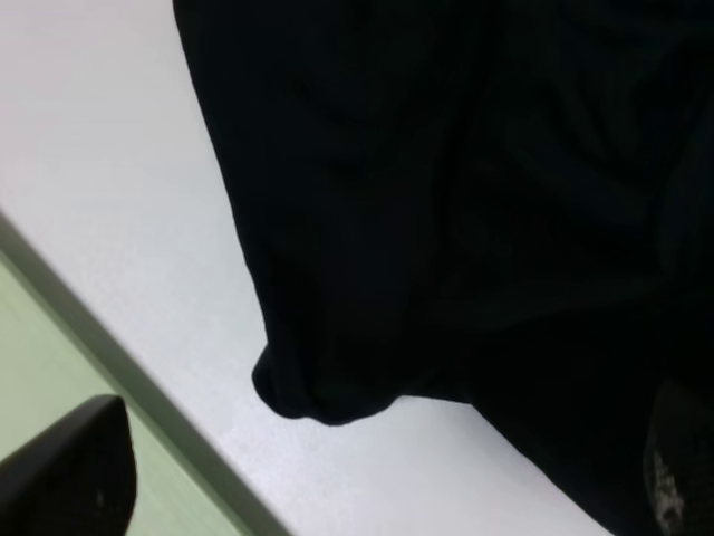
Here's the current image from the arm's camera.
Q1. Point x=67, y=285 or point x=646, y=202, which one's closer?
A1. Point x=646, y=202

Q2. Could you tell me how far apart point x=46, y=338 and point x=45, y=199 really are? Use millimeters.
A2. 57 mm

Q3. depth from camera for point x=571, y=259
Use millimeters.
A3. 221 mm

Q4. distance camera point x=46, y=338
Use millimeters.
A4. 268 mm

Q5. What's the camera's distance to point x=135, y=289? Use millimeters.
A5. 268 mm

